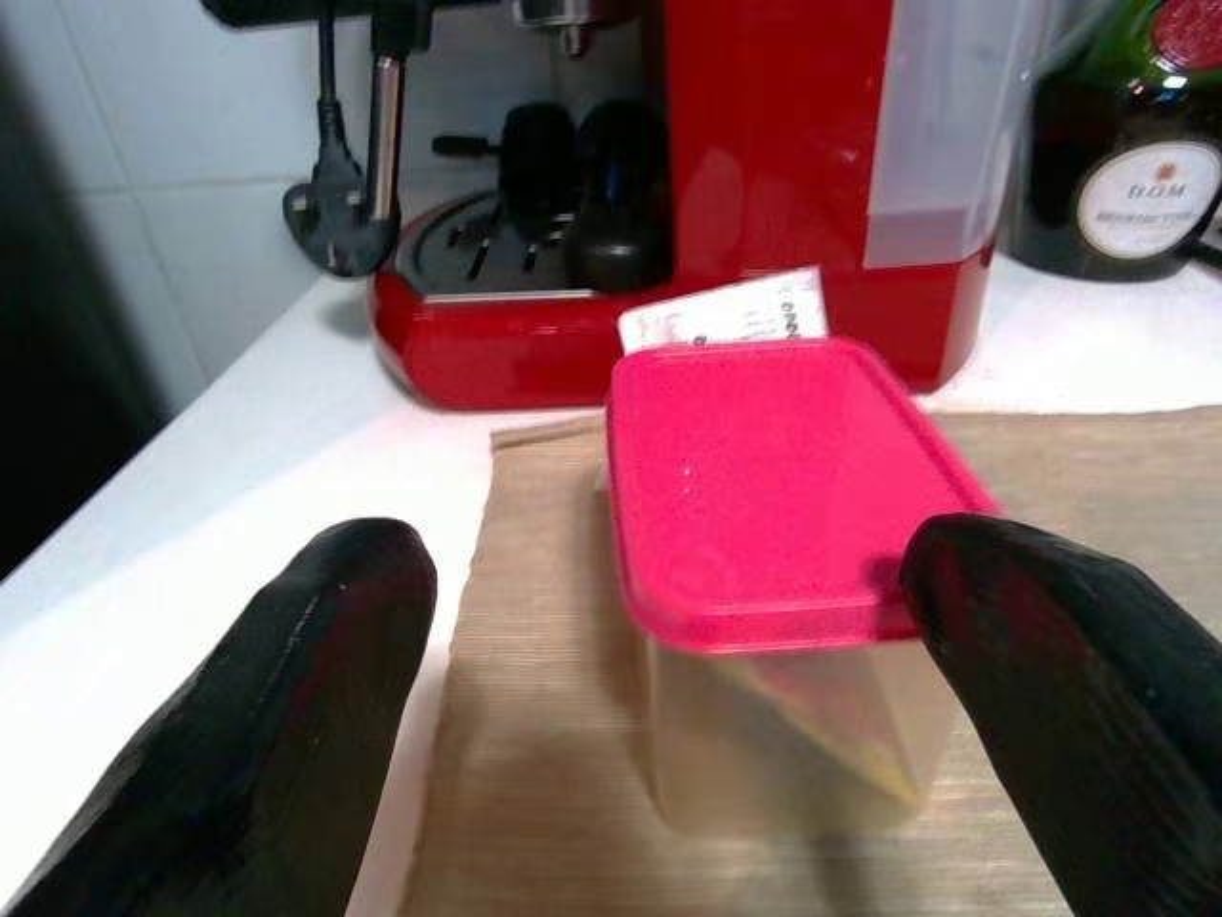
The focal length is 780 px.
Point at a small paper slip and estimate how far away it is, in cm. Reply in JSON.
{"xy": [778, 306], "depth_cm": 26.9}
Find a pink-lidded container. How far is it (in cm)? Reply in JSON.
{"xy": [778, 469], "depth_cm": 14.4}
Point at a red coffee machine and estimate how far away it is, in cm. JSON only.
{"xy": [842, 132], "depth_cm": 24.5}
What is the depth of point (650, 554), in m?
0.13
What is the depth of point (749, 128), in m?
0.25
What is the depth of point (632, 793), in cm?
16.0
